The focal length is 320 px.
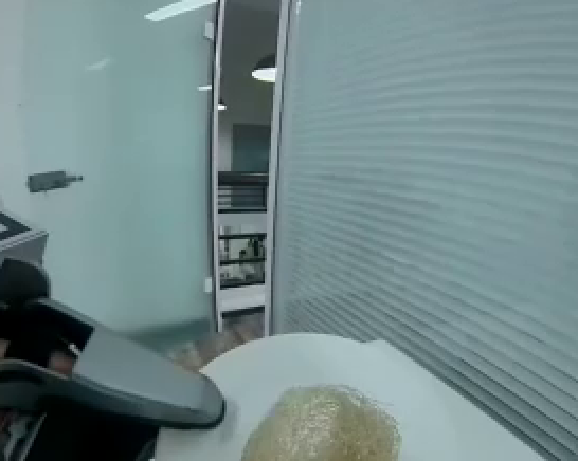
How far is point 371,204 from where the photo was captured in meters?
0.645

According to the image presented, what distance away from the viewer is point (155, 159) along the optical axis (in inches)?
64.56

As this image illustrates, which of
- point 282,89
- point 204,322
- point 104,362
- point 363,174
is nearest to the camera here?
point 104,362

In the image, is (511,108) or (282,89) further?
(282,89)

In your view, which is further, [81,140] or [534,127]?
[81,140]

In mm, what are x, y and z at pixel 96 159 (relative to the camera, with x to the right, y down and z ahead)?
(-881, -373, 1453)

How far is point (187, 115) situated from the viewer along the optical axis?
1712 millimetres

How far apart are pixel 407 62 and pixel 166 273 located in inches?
62.79

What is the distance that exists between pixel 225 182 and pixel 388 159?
177.1cm

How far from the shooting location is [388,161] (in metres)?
0.604

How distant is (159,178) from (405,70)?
1395 mm

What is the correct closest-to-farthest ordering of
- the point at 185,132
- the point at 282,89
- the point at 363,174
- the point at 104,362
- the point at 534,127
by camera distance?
the point at 104,362, the point at 534,127, the point at 363,174, the point at 282,89, the point at 185,132

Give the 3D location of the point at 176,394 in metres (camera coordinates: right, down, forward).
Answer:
(-0.054, 0.073, 0.131)

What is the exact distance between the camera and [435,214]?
50.4 cm

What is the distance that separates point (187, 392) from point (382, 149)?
0.583 m

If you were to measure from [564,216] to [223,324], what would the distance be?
7.060 ft

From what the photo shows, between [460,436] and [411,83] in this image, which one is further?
[411,83]

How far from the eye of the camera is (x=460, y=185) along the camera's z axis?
18.26 inches

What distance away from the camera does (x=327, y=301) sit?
783mm

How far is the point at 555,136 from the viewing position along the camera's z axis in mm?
339

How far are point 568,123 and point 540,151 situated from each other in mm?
49

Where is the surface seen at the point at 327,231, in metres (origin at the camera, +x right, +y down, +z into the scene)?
(0.091, 0.001, 0.788)

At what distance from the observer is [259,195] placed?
2429 millimetres
